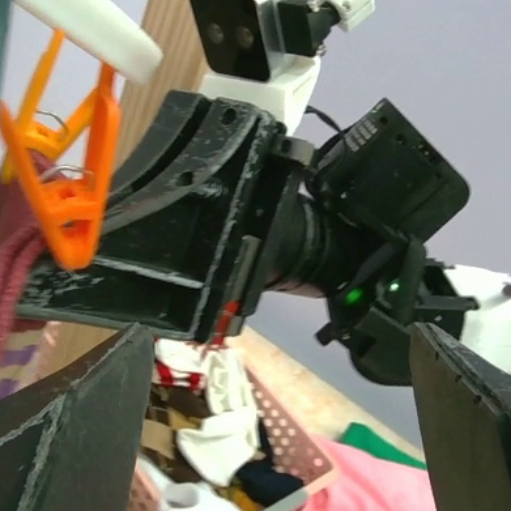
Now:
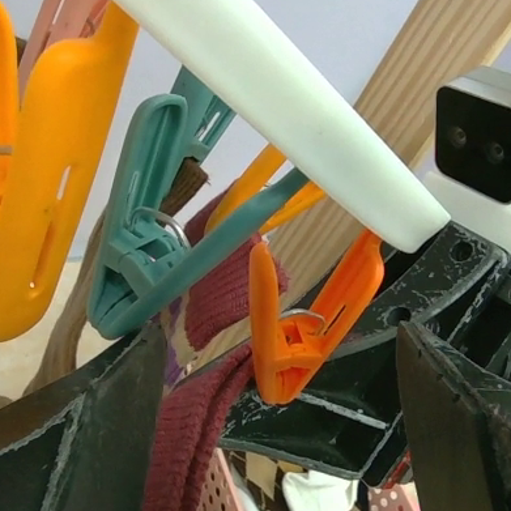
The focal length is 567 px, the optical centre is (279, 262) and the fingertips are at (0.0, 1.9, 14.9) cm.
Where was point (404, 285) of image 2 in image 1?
[187, 155]
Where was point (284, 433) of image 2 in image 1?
[108, 306]
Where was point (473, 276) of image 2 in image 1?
[240, 133]
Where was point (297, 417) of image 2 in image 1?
[117, 289]
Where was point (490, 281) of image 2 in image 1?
[258, 138]
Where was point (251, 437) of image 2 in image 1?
[71, 308]
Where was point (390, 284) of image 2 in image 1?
[174, 157]
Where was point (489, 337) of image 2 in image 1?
[271, 190]
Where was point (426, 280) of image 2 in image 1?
[204, 146]
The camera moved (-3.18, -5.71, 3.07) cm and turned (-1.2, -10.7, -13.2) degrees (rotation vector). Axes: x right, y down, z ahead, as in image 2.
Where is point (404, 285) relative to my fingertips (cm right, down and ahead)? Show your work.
Same point in image 1: (187, 155)
Lens distortion: small
Corrected for the turn = (187, 155) rotated by (1.2, 10.7, 13.2) degrees = (321, 138)
Shift in y = 138 - 285 = -147 px
Pixels from centre = 138 - 262 = -124 px
Depth = (focal length * move down - pixels from centre * move ahead) / shift = (567 * (-5.71) - (-124) * 3.07) / (-147) = (-3237.57 - (-380.68)) / (-147) = -2856.89 / (-147) = 19.4 cm
Right of the camera = (x - centre x) * depth / focal length = (404 - 279) * 19.4 / 567 = 4.3 cm
Down from the camera = (y - centre y) * depth / focal length = (285 - 262) * 19.4 / 567 = 0.8 cm
Offset = (right, down, depth) - fingertips = (4.3, 0.8, 19.4) - (0.0, 1.9, 14.9) = (4.3, -1.1, 4.5) cm
Would the fingertips close on that exact spot? no
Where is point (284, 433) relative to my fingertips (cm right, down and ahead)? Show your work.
Same point in image 1: (108, 306)
Lens distortion: small
Corrected for the turn = (108, 306) rotated by (1.2, 10.7, 13.2) degrees = (214, 266)
Shift in y = 266 - 433 = -167 px
Pixels from centre = 266 - 262 = 4 px
Depth = (focal length * move down - pixels from centre * move ahead) / shift = (567 * (-5.71) - 4 * 3.07) / (-167) = (-3237.57 - 12.28) / (-167) = -3249.85 / (-167) = 19.5 cm
Right of the camera = (x - centre x) * depth / focal length = (284 - 279) * 19.5 / 567 = 0.2 cm
Down from the camera = (y - centre y) * depth / focal length = (433 - 262) * 19.5 / 567 = 5.9 cm
Offset = (right, down, depth) - fingertips = (0.2, 5.9, 19.5) - (0.0, 1.9, 14.9) = (0.2, 4.0, 4.6) cm
Would the fingertips close on that exact spot? no
